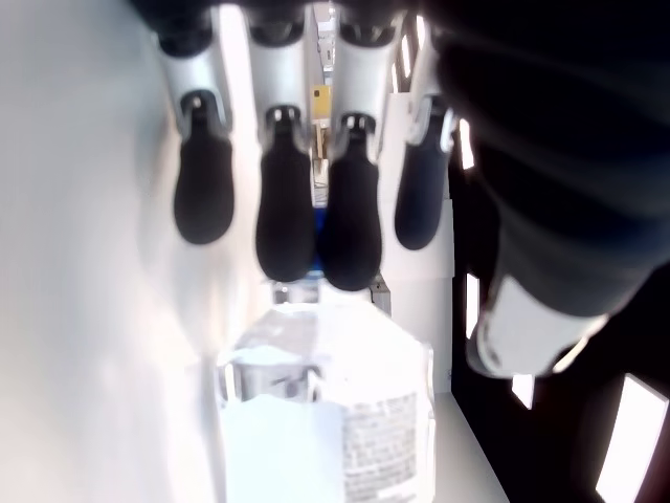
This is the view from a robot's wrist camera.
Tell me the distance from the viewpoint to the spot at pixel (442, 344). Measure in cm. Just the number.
724.1
